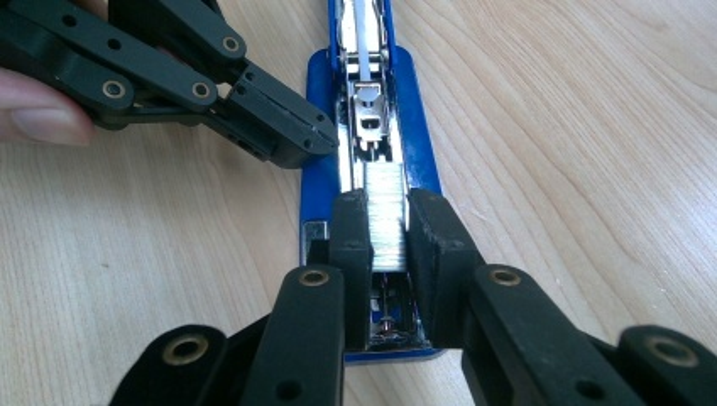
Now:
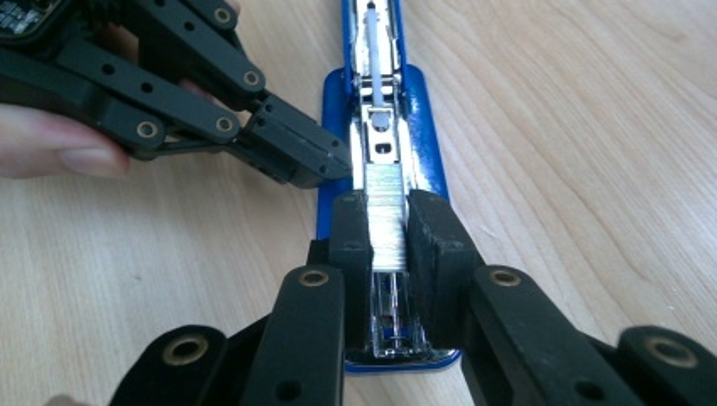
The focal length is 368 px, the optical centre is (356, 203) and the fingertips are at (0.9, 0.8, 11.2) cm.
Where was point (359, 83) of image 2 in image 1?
[345, 59]
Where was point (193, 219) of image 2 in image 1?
[167, 203]
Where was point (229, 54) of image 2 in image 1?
[207, 18]
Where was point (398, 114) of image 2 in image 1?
[385, 90]
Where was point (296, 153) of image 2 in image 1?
[279, 125]
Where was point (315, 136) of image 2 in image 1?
[299, 108]
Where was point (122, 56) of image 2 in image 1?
[87, 10]
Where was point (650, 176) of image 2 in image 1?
[638, 160]
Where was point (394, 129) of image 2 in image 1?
[382, 105]
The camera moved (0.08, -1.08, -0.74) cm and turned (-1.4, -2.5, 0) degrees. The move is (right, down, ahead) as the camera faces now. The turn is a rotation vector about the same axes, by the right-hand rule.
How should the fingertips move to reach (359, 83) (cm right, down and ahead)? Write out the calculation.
In image 1: (345, 59)
Lens distortion: small
Without the rotation = (345, 59) rotated by (1.4, 2.5, 0) degrees = (361, 49)
Parallax in y = 49 − 83 = -34 px
Pixels from centre = 49 − 203 = -154 px
Depth = (focal length × move down − pixels from centre × move ahead) ÷ parallax = (368 × (-1.08) − (-154) × (-0.74)) ÷ (-34) = (-397.44 − 113.96) ÷ (-34) = -511.4 ÷ (-34) = 15.0 cm
Right of the camera = (x − centre x) × depth ÷ focal length = (359 − 356) × 15.0 ÷ 368 = 0.1 cm
Down from the camera = (y − centre y) × depth ÷ focal length = (83 − 203) × 15.0 ÷ 368 = -4.9 cm
From the fingertips = (right, down, depth) − fingertips = (0.1, -4.9, 15.0) − (0.9, 0.8, 11.2) = (-0.8, -5.7, 3.8) cm
Between the fingers? no
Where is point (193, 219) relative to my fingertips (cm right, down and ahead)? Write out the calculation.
In image 1: (167, 203)
Lens distortion: small
Without the rotation = (167, 203) rotated by (1.4, 2.5, 0) degrees = (187, 194)
Parallax in y = 194 − 219 = -25 px
Pixels from centre = 194 − 203 = -9 px
Depth = (focal length × move down − pixels from centre × move ahead) ÷ parallax = (368 × (-1.08) − (-9) × (-0.74)) ÷ (-25) = (-397.44 − 6.66) ÷ (-25) = -404.1 ÷ (-25) = 16.2 cm
Right of the camera = (x − centre x) × depth ÷ focal length = (193 − 356) × 16.2 ÷ 368 = -7.2 cm
Down from the camera = (y − centre y) × depth ÷ focal length = (219 − 203) × 16.2 ÷ 368 = 0.7 cm
From the fingertips = (right, down, depth) − fingertips = (-7.2, 0.7, 16.2) − (0.9, 0.8, 11.2) = (-8.1, -0.1, 5.0) cm
Between the fingers? no
